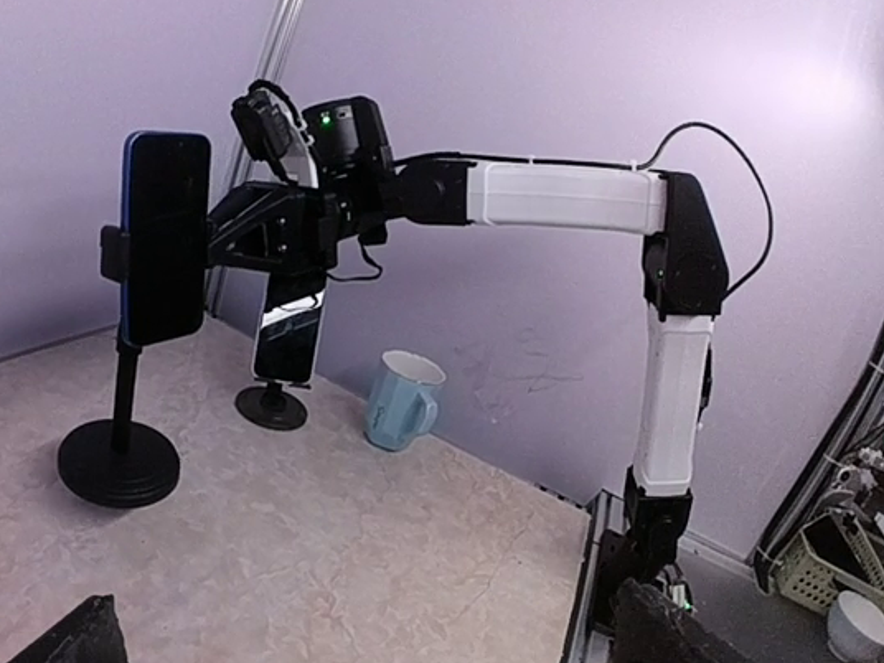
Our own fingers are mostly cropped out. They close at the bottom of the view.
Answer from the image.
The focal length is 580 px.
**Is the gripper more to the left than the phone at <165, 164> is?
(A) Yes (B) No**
B

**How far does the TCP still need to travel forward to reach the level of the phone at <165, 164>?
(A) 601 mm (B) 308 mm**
B

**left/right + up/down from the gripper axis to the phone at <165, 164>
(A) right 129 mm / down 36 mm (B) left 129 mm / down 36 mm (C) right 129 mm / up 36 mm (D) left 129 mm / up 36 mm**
D

